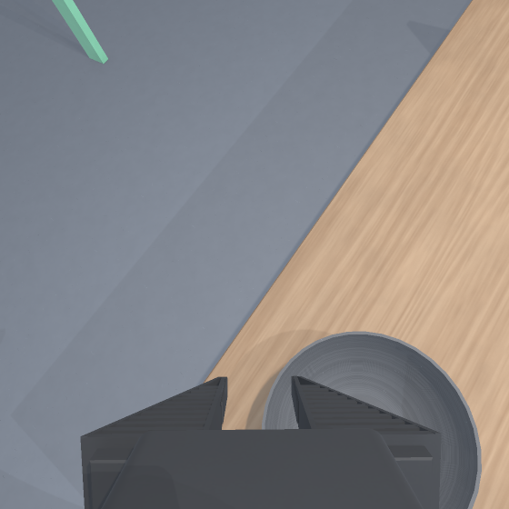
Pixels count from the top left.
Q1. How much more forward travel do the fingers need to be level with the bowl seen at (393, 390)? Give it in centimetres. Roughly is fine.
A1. approx. 24 centimetres

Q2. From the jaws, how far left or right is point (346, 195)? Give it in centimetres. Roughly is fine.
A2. 12 centimetres to the right

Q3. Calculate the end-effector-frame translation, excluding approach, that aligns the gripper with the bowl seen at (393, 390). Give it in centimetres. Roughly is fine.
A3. 14 centimetres to the right, 11 centimetres down

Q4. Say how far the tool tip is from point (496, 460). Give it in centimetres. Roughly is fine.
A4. approx. 35 centimetres

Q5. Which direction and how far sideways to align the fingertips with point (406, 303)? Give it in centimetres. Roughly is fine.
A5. 17 centimetres to the right

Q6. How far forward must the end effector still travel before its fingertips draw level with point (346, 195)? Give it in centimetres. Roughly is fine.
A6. approx. 38 centimetres

